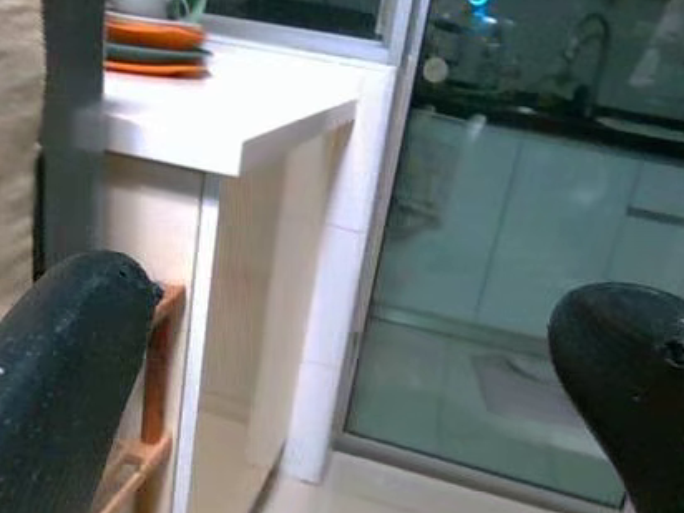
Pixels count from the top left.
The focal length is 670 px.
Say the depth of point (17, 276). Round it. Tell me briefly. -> 16 inches.
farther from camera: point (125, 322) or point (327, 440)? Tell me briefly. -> Point (327, 440) is more distant.
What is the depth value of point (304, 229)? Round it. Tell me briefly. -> Depth: 38 inches.
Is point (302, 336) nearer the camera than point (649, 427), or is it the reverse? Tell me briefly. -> The nearer one is point (649, 427).
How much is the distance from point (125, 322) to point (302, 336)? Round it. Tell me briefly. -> I'd say 41 inches.
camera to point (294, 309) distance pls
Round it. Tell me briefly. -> It's 41 inches away.
